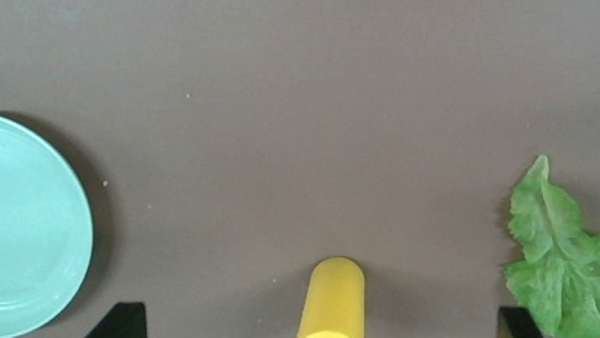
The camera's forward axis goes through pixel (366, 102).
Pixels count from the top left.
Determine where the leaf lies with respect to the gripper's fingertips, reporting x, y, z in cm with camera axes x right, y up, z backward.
(19.5, -9.1, -34.7)
